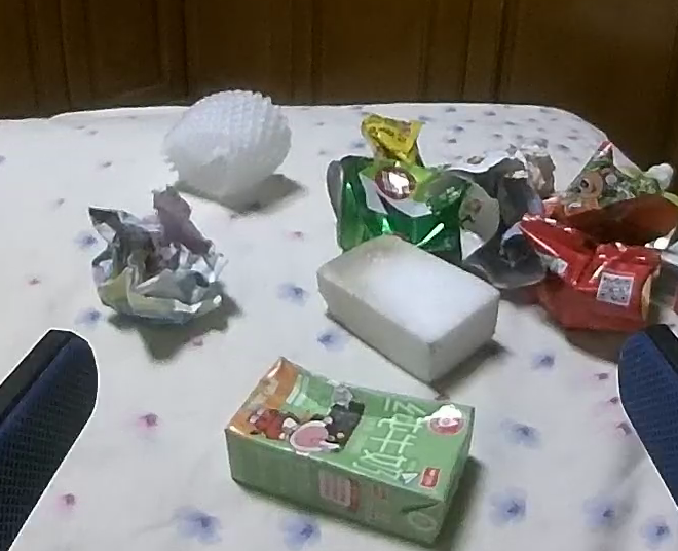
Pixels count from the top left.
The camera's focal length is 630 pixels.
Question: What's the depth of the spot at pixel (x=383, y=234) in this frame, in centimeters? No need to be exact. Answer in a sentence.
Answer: The distance from the camera to the spot at pixel (x=383, y=234) is 33 cm.

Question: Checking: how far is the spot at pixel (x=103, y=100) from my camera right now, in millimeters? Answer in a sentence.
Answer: Measured from the camera, the spot at pixel (x=103, y=100) is 1497 mm away.

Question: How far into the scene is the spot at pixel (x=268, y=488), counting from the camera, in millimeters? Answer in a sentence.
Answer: The estimated depth of the spot at pixel (x=268, y=488) from the camera is 227 mm.

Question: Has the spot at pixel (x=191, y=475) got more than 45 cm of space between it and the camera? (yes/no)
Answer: no

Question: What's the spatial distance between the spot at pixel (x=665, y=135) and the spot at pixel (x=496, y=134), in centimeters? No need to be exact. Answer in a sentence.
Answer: Taking depth into account, the spot at pixel (x=665, y=135) and the spot at pixel (x=496, y=134) are 45 cm apart.

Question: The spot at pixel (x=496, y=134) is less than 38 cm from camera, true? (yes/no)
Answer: no

